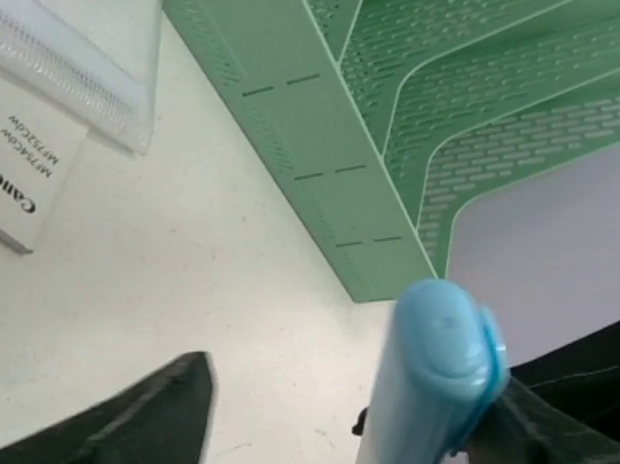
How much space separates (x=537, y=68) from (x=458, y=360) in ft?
1.84

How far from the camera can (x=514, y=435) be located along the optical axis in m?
0.10

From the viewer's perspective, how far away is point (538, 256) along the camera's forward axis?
0.73m

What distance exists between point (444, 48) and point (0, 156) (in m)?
0.36

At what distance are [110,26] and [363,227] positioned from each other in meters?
0.25

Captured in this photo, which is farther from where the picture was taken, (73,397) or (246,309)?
(246,309)

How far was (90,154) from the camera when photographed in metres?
0.34

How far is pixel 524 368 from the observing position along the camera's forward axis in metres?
0.16

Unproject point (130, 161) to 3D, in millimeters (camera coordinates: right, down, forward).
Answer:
(-100, -39, 370)

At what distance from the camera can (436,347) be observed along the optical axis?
0.321 feet

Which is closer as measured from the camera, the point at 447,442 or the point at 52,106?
the point at 447,442

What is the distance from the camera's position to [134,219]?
36.5 centimetres

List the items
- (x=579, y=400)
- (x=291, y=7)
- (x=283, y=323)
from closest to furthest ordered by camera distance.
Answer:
(x=579, y=400)
(x=291, y=7)
(x=283, y=323)

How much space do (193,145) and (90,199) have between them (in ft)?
0.33

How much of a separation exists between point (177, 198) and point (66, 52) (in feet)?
0.36

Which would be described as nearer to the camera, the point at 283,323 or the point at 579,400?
the point at 579,400

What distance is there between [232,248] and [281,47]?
13.5 cm

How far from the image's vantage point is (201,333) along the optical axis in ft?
1.31

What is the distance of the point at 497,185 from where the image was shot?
24.66 inches

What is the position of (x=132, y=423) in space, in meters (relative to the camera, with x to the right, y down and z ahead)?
(-0.029, 0.031, 0.102)

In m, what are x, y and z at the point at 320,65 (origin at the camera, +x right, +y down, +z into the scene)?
(0.008, -0.106, 0.416)

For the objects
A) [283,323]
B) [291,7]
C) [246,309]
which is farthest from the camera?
[283,323]

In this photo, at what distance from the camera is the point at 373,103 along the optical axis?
1.724 feet
